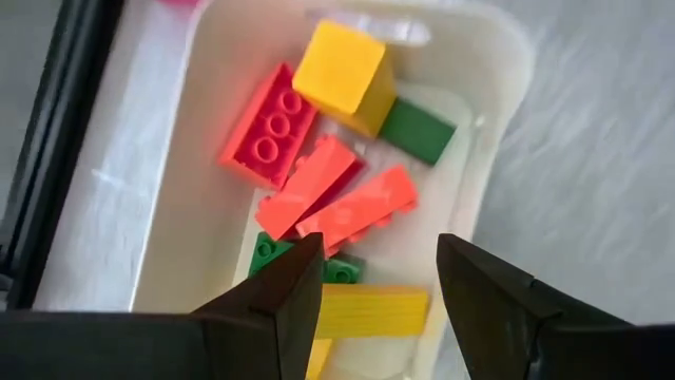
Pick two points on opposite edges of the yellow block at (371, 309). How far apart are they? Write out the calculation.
Physical size ~ 2.8 cm
Edges: (371, 285), (371, 336)
Size in the image = 336 - 285 = 51 px
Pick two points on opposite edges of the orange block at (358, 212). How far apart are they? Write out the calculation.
Physical size ~ 1.9 cm
Edges: (348, 194), (367, 227)
Size in the image = sqrt((367 - 348)**2 + (227 - 194)**2) = 38 px
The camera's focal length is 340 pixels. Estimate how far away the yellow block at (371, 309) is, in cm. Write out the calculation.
Depth = focal length * physical size / size in the image = 340 * 2.8 / 51 = 18.7 cm
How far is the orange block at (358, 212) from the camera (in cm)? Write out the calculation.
Depth = focal length * physical size / size in the image = 340 * 1.9 / 38 = 17.0 cm
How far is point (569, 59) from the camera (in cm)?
18.7
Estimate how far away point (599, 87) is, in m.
0.183
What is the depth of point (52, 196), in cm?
26.2
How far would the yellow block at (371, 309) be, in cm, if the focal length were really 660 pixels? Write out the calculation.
Depth = focal length * physical size / size in the image = 660 * 2.8 / 51 = 36.2 cm
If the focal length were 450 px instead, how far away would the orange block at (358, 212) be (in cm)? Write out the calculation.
Depth = focal length * physical size / size in the image = 450 * 1.9 / 38 = 22.5 cm
